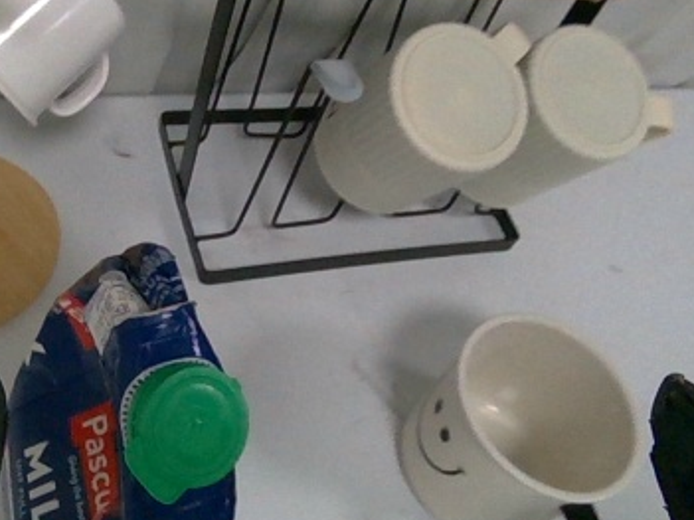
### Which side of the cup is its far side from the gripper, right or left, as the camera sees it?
Right.

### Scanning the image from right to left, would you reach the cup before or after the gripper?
Before.

